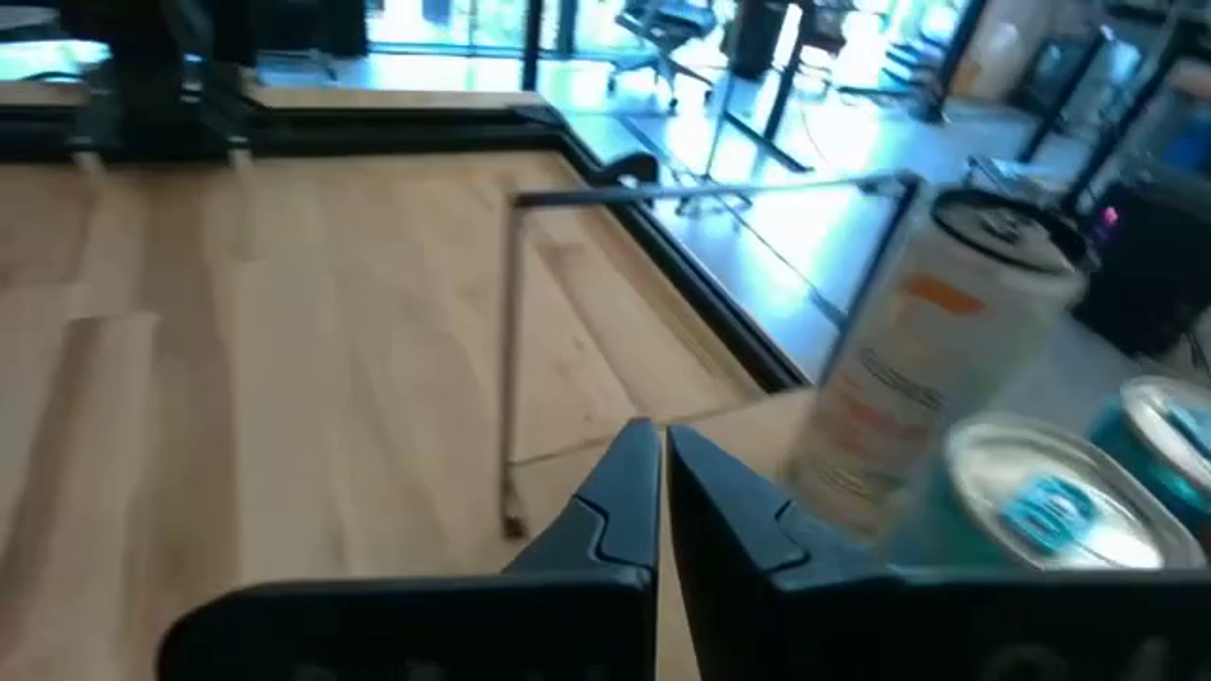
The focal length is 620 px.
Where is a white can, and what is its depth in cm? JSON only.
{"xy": [981, 282], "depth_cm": 18.7}
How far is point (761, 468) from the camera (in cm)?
31.4
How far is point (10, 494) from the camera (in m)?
0.281
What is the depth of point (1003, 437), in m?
0.153
